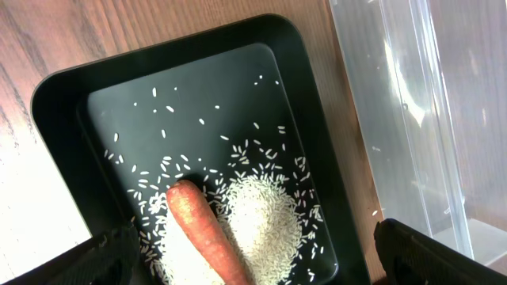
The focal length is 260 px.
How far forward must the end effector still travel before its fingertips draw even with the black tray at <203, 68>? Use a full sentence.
Along where the gripper points, the separation between its tips and the black tray at <203, 68> is 14.9 cm.
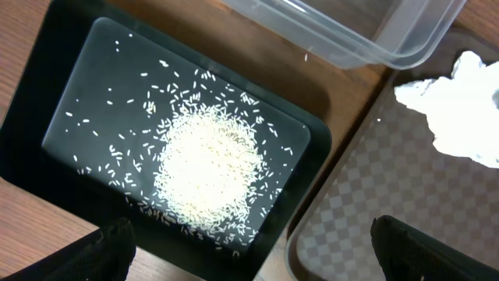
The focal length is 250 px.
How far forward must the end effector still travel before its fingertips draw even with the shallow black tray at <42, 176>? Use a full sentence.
Along where the gripper points, the separation between its tips and the shallow black tray at <42, 176> is 14.1 cm.
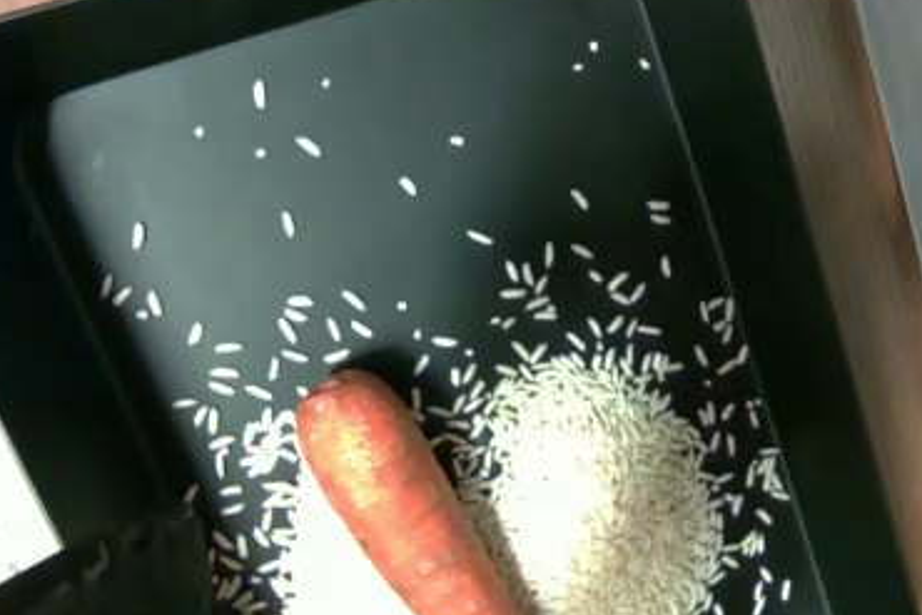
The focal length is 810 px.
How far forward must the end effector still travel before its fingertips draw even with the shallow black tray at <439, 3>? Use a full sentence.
Along where the gripper points, the separation between its tips and the shallow black tray at <439, 3> is 15.2 cm.
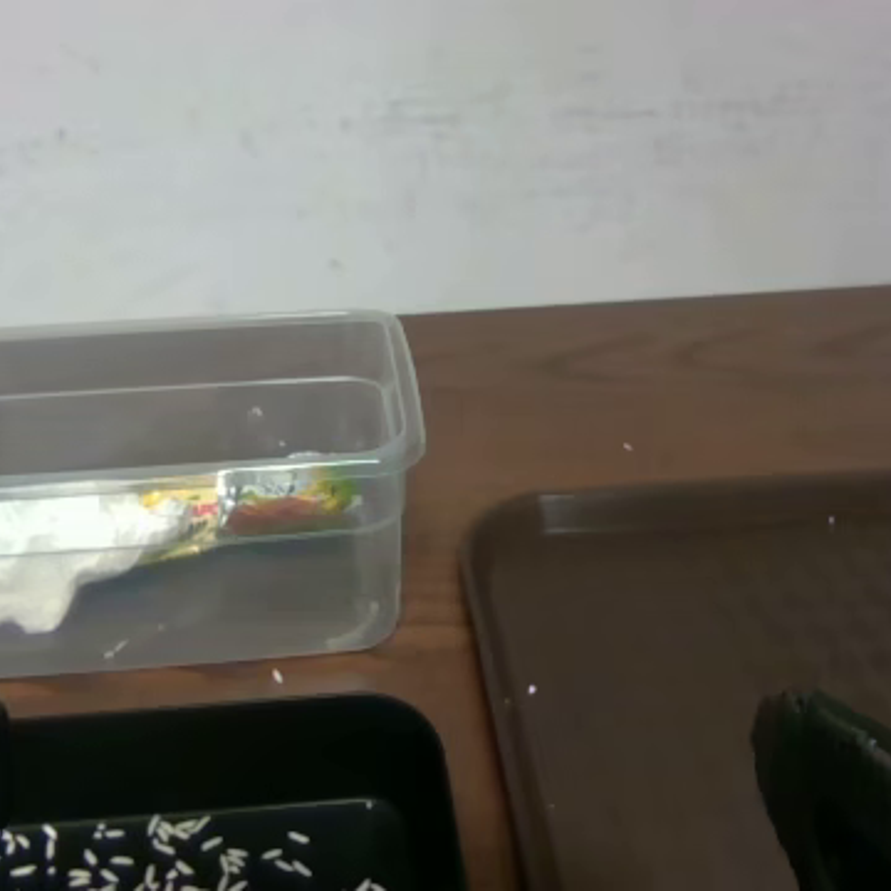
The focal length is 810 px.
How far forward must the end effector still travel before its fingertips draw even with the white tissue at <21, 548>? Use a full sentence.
Along where the gripper points, the separation between its tips and the white tissue at <21, 548> is 16.0 cm.
